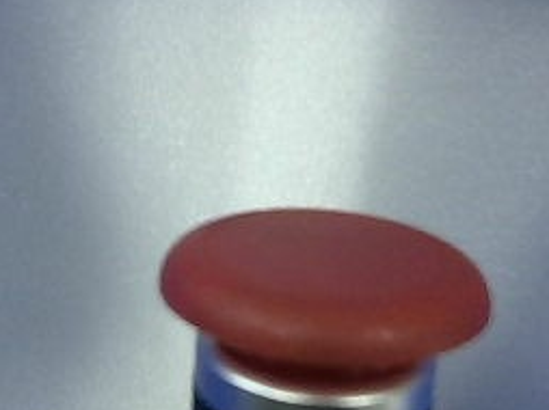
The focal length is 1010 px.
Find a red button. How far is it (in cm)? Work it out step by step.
Location: (312, 296)
Opposite edges: (165, 296), (487, 296)
Size in the image = 487 - 165 = 322 px
Real size: about 4.5 cm
Depth = focal length * real size / size in the image = 1010 * 4.5 / 322 = 14.1 cm
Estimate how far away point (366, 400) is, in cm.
12.9
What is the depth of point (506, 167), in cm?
20.2
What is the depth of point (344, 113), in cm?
19.8
